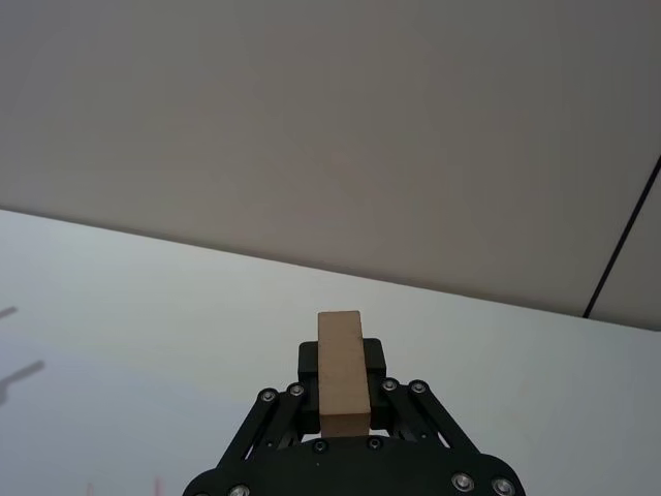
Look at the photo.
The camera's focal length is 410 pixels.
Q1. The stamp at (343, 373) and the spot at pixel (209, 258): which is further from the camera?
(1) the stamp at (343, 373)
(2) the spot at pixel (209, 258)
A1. 2

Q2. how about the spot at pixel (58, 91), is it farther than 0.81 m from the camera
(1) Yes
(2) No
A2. 2

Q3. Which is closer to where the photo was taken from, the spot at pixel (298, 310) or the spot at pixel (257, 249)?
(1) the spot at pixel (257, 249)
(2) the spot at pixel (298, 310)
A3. 2

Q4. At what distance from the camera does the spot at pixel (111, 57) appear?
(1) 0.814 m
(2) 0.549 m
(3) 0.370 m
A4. 3

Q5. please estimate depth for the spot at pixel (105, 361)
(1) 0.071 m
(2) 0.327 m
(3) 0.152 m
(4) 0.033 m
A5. 2

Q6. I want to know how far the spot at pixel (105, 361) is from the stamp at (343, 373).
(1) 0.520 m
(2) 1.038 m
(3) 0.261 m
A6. 3

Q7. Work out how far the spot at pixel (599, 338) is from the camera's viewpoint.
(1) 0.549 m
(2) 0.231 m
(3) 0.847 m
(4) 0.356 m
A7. 4

